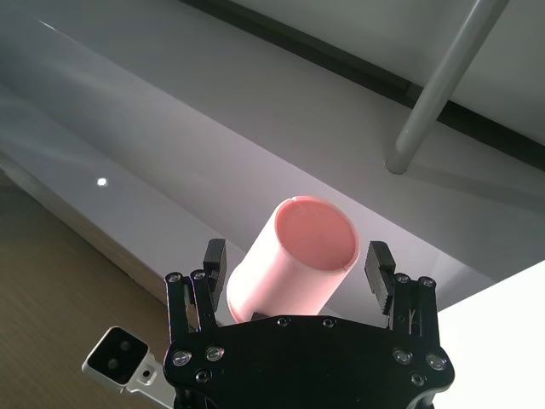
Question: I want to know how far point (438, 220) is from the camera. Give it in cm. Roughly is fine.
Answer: 66

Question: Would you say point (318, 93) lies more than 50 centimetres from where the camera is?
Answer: Yes

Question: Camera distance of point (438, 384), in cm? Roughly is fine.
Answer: 10

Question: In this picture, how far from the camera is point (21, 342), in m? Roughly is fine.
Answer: 0.94

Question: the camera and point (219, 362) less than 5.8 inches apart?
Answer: Yes

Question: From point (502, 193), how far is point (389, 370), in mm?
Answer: 781

